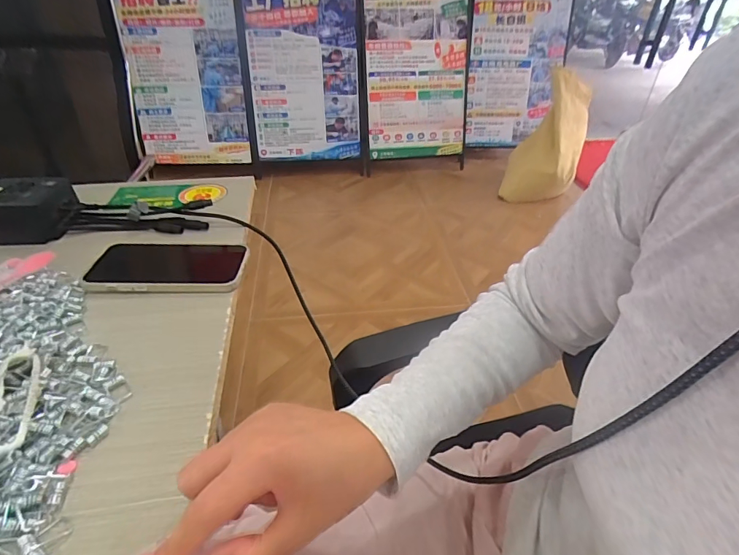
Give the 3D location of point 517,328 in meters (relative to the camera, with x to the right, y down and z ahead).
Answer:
(0.114, 0.039, 0.323)

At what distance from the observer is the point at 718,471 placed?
0.506ft

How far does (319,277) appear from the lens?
1597 millimetres

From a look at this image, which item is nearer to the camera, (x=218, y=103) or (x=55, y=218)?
(x=55, y=218)

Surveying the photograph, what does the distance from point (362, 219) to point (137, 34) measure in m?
1.484

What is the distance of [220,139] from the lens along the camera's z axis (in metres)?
2.259

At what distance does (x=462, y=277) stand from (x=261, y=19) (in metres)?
1.693

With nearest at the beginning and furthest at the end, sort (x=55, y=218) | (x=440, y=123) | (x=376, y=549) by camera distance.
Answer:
(x=376, y=549)
(x=55, y=218)
(x=440, y=123)

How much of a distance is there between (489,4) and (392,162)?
917 mm

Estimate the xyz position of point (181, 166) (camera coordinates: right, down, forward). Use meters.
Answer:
(-0.988, -0.584, 2.231)

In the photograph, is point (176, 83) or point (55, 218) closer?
point (55, 218)

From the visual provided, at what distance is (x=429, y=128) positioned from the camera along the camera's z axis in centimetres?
228.3

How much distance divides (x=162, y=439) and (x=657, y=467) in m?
0.281

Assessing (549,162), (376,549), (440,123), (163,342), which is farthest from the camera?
(440,123)

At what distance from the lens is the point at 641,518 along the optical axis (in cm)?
17.5

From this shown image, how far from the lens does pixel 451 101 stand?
2.241 metres

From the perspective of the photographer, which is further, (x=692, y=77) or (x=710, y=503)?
(x=692, y=77)

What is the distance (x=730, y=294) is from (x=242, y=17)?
2542 millimetres

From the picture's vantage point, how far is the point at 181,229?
1.622 ft

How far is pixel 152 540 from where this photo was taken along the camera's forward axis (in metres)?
0.233

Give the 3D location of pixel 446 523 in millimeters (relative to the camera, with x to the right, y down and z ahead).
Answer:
(65, 207, 356)

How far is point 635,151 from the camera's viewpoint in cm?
22.1

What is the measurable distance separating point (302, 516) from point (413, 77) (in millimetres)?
2311
